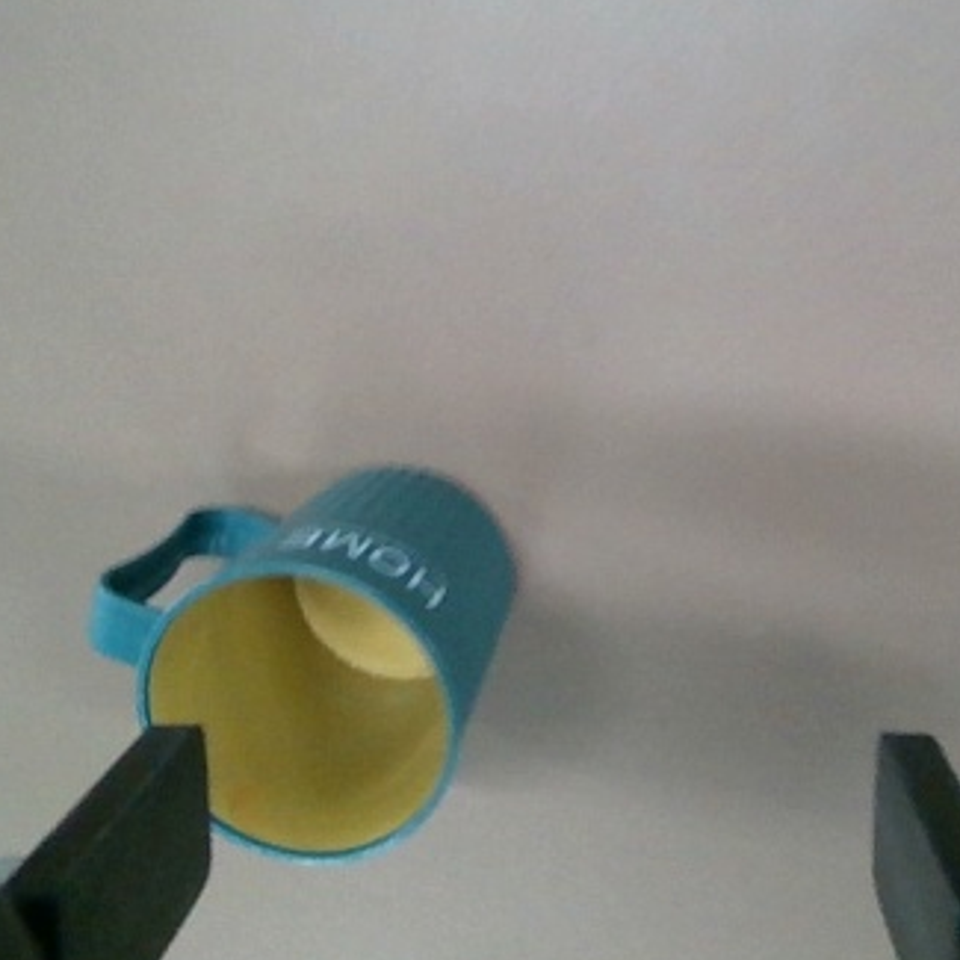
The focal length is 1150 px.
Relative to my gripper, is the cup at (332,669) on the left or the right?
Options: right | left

left

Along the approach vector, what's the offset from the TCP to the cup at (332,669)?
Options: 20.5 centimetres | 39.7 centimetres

20.5 centimetres

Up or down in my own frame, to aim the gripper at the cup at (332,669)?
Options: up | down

down

